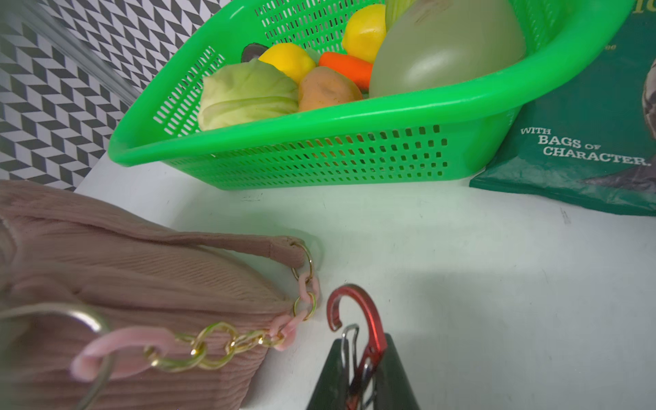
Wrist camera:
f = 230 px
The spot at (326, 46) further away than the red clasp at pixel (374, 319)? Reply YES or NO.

YES

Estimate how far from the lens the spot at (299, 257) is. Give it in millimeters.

It's 178 mm away.

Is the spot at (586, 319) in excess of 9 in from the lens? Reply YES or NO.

NO

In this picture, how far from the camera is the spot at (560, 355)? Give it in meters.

I'd say 0.111 m.

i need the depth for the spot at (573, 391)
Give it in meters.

Close to 0.105 m.

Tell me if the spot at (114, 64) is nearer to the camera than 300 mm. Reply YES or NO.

NO

